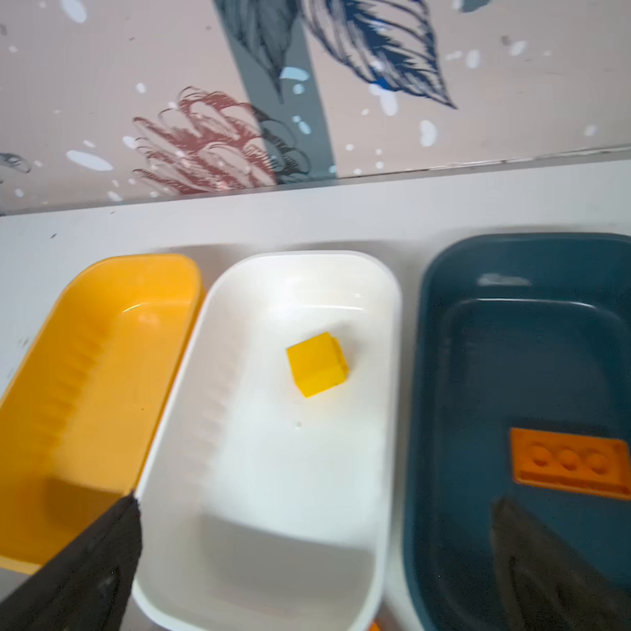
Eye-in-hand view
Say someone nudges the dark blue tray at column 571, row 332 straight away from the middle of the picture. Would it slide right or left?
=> right
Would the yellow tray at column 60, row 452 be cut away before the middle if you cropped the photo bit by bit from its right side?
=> no
